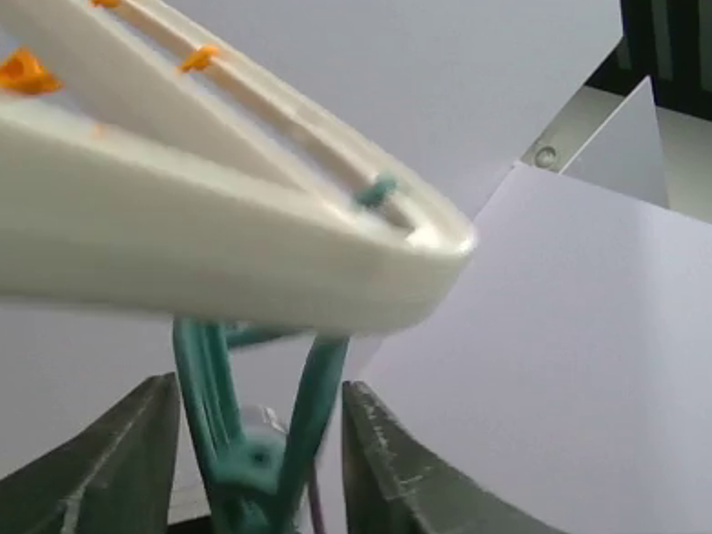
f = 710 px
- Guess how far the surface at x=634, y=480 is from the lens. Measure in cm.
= 85.7
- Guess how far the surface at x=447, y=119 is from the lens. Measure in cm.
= 96.1
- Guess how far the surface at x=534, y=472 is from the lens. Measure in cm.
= 90.7
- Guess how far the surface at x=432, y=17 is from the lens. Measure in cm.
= 85.4
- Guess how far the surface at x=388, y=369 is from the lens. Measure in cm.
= 105.9
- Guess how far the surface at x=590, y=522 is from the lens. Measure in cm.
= 85.5
